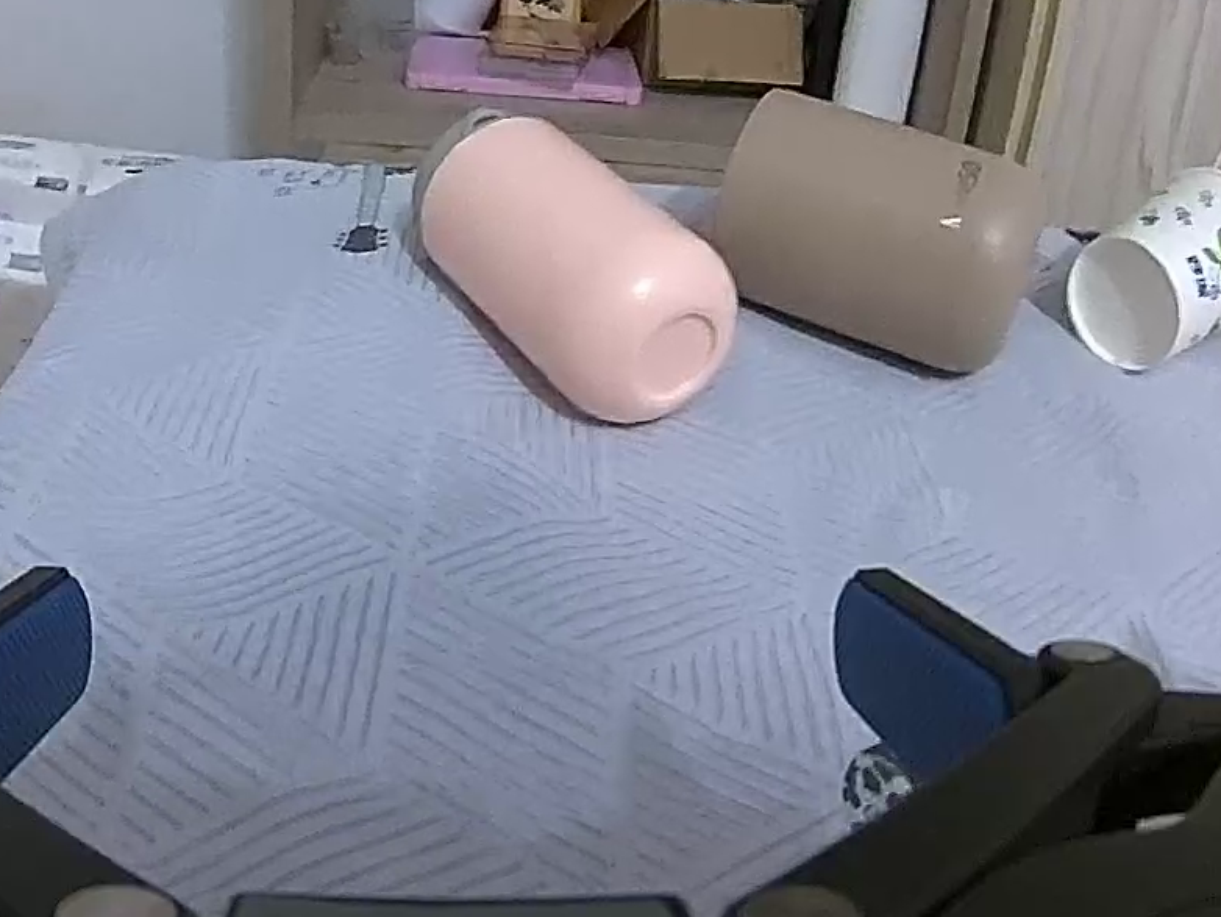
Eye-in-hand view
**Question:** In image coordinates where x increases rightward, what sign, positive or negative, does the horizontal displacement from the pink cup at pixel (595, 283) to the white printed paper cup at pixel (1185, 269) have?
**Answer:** positive

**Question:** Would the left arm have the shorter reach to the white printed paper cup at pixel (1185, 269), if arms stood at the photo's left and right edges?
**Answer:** no

